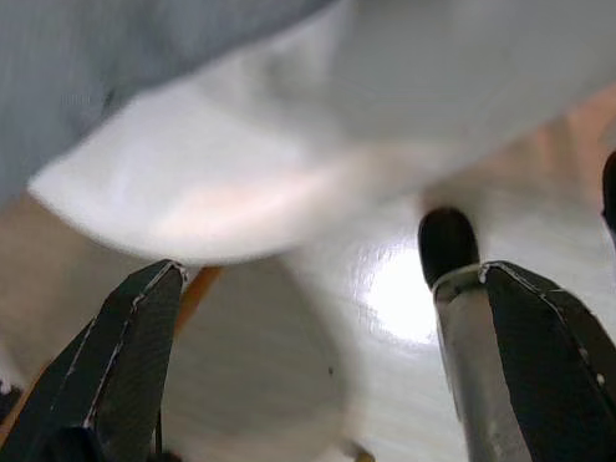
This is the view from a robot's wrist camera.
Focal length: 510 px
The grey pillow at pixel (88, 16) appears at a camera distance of 5.8 inches.
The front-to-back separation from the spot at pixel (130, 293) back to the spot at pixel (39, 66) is 2.7 inches.
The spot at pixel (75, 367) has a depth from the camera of 2.9 inches.
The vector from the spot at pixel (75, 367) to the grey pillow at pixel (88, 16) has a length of 4.6 inches.
